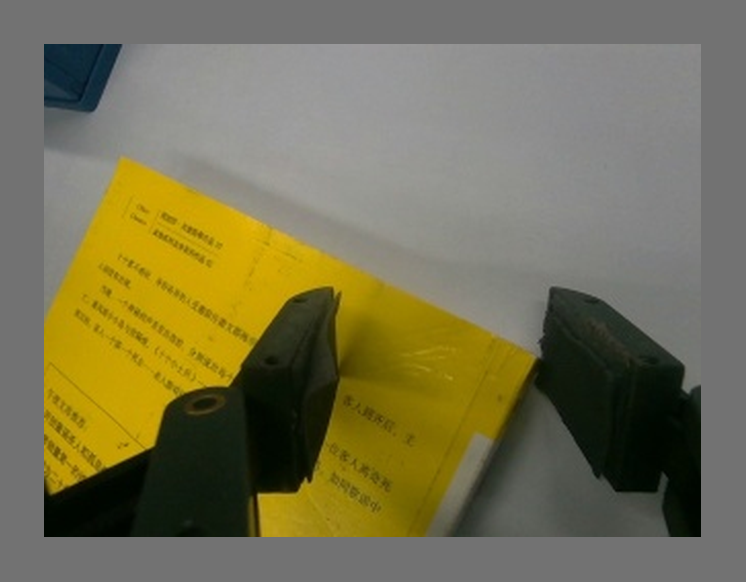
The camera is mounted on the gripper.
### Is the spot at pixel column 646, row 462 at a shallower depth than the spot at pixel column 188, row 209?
Yep.

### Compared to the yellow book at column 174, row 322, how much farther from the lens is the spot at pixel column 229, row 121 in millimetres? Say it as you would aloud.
Thirty-seven millimetres.

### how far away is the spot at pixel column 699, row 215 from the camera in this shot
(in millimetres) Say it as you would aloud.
Ninety-eight millimetres.

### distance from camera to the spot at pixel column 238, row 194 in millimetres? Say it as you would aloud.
One hundred fifty-eight millimetres.

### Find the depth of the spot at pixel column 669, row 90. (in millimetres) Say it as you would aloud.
One hundred six millimetres.

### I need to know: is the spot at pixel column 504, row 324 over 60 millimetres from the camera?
Yep.

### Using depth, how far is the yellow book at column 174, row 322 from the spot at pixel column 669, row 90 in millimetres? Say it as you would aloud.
One hundred forty-five millimetres.

